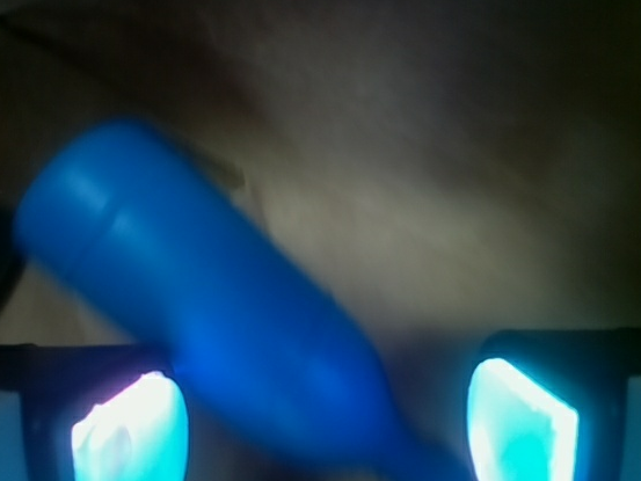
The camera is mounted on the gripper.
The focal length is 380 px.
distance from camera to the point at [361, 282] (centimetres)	10.0
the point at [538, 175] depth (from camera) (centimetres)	10.2
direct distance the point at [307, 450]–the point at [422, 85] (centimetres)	9.2
